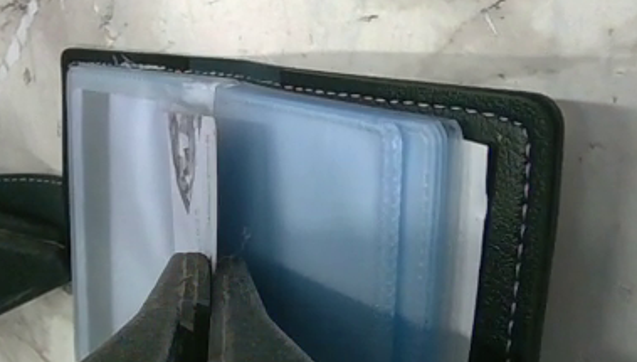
closer: the surface at (x=384, y=150) or the surface at (x=214, y=22):
surface at (x=384, y=150)
the surface at (x=111, y=260) vs the surface at (x=394, y=285) depth delta (cm):
6.9
the surface at (x=404, y=255) depth from viewpoint (cm):
12.5
straight-line distance the surface at (x=384, y=150) to the surface at (x=214, y=22) (cm):
6.6
the surface at (x=394, y=137) depth from viewpoint (cm):
12.2
the surface at (x=404, y=255) / the surface at (x=394, y=137) distance (cm):
2.0
